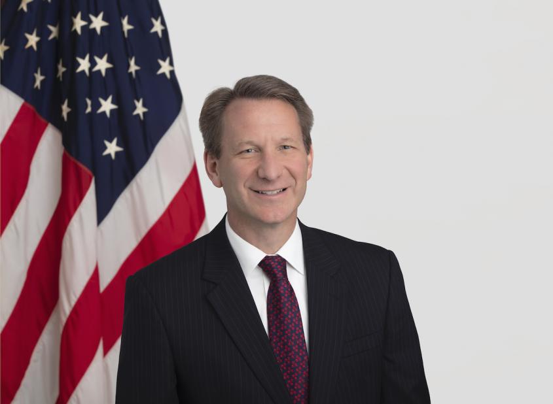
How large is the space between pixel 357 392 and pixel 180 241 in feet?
5.76

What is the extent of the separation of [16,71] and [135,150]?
80 cm

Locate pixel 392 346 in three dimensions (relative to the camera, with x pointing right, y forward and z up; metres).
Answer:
(0.43, 2.27, -0.53)

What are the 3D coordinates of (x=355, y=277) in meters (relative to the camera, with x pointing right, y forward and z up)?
(0.29, 2.27, -0.28)

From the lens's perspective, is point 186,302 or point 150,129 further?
point 150,129

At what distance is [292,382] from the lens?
205 cm

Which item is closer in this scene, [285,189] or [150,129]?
[285,189]

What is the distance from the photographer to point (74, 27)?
3.46 m

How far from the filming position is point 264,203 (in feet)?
6.76

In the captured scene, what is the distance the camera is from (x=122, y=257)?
11.7 ft

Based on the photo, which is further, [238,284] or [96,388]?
[96,388]

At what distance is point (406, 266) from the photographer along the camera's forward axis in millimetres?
4180

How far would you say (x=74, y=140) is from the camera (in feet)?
11.3

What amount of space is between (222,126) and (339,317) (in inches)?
31.0

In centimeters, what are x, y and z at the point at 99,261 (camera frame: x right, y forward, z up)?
(-103, 355, -35)

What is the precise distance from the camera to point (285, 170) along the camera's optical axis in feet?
6.89

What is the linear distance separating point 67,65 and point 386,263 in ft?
7.32

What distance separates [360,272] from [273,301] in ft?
1.23

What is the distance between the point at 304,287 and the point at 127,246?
1662 millimetres

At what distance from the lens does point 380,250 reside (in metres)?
2.36

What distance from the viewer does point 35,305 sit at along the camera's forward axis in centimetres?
353
